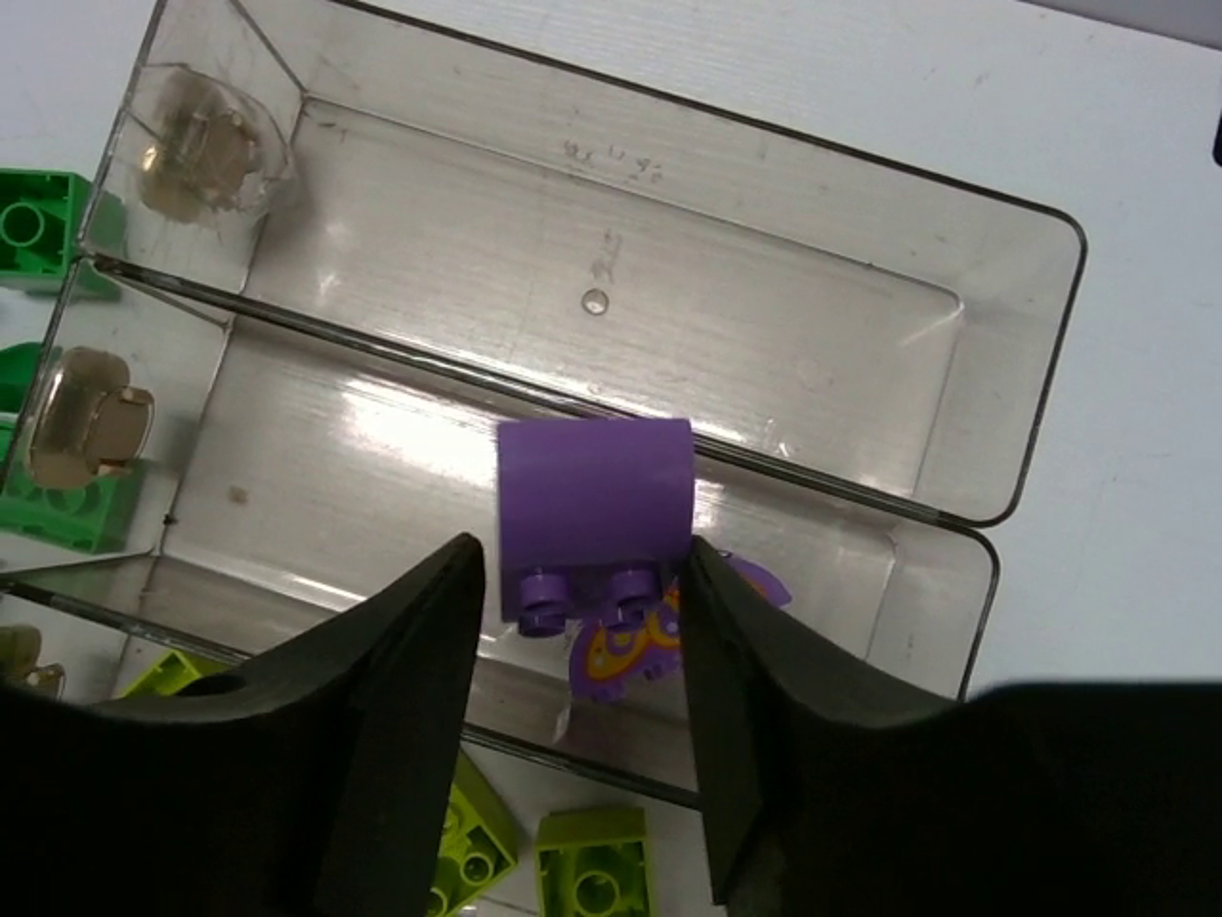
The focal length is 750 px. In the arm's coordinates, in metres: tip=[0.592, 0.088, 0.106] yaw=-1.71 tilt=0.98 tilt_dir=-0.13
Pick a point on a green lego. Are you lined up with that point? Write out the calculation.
Green lego: at (592, 854)
Spot straight below the gripper: (580, 552)
Error right in the image ≈ 0.002 m
Error up in the image ≈ -0.086 m
Image right, in the arm's axes = (cos(yaw), sin(yaw)) = (cos(-1.71), sin(-1.71)) = (-0.139, -0.990)
Image up, in the arm's axes = (-sin(yaw), cos(yaw)) = (0.990, -0.139)
Move = error right × image right + error up × image up = 0.002 × (-0.139, -0.990) + (-0.086) × (0.990, -0.139) = (-0.085, 0.010) m
New position = tip + move = (0.592, 0.088) + (-0.085, 0.010) = (0.507, 0.098) m
Distance to move = √((-0.085)² + 0.010²) = 0.086 m
Lined up (within 0.02 m)? 0.086 ≥ 0.02, so no
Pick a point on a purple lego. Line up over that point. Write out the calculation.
Purple lego: at (596, 495)
Spot straight below the gripper: (580, 552)
Error right in the image ≈ 0.004 m
Error up in the image ≈ 0.011 m
Image right, in the arm's axes = (cos(yaw), sin(yaw)) = (cos(-1.71), sin(-1.71)) = (-0.139, -0.990)
Image up, in the arm's axes = (-sin(yaw), cos(yaw)) = (0.990, -0.139)
Move = error right × image right + error up × image up = 0.004 × (-0.139, -0.990) + 0.011 × (0.990, -0.139) = (0.010, -0.005) m
New position = tip + move = (0.592, 0.088) + (0.010, -0.005) = (0.602, 0.083) m
Distance to move = √(0.010² + (-0.005)²) = 0.011 m
Already lined up (within 0.02 m)? 0.011 < 0.02, so yes
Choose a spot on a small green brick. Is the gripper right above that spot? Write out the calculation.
Small green brick: at (478, 858)
Spot straight below the gripper: (580, 552)
Error right in the image ≈ -0.031 m
Error up in the image ≈ -0.088 m
Image right, in the arm's axes = (cos(yaw), sin(yaw)) = (cos(-1.71), sin(-1.71)) = (-0.139, -0.990)
Image up, in the arm's axes = (-sin(yaw), cos(yaw)) = (0.990, -0.139)
Move = error right × image right + error up × image up = -0.031 × (-0.139, -0.990) + (-0.088) × (0.990, -0.139) = (-0.083, 0.043) m
New position = tip + move = (0.592, 0.088) + (-0.083, 0.043) = (0.509, 0.131) m
Distance to move = √((-0.083)² + 0.043²) = 0.093 m
Lined up (within 0.02 m)? 0.093 ≥ 0.02, so no
